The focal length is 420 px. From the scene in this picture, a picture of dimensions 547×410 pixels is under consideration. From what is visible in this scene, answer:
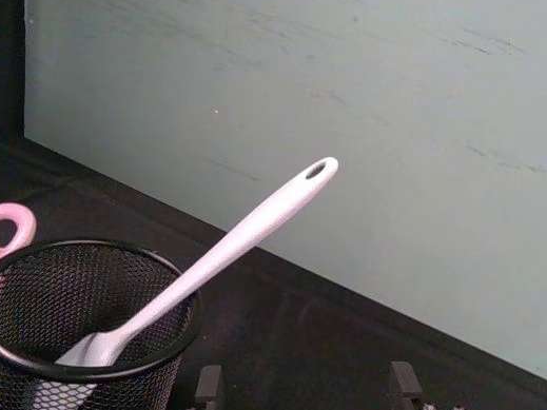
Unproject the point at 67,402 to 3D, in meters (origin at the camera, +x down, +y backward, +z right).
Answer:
(0.075, -0.154, -0.078)

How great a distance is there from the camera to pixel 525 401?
1.195 ft

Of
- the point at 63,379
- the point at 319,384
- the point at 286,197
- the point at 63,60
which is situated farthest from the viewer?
the point at 63,60

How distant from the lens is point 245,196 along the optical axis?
77.4cm

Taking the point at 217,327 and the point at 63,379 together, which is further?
the point at 217,327

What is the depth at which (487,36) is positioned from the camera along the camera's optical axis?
57.5 centimetres

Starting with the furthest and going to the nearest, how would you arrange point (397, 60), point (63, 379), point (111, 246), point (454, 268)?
point (454, 268), point (397, 60), point (111, 246), point (63, 379)

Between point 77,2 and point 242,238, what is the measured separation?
0.762 metres

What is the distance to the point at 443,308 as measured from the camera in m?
0.725

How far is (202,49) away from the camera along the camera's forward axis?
2.330 feet

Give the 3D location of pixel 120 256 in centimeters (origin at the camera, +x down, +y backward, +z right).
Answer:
(2.7, -21.5, -7.9)

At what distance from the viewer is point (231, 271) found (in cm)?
40.0

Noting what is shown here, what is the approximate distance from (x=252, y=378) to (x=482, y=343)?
590mm

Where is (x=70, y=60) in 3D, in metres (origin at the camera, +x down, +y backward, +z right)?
(-0.274, -0.799, -0.386)

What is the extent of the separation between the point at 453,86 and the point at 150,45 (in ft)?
1.664

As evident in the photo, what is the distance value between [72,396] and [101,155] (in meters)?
0.763

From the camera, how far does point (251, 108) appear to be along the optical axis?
0.716 m

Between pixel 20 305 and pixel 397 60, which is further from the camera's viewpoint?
pixel 397 60

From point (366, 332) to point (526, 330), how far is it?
47.6 cm

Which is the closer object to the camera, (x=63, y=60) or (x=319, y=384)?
(x=319, y=384)

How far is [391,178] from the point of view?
2.226 ft

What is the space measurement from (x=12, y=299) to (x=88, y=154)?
28.53 inches

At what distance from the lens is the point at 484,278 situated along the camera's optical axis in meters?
0.682
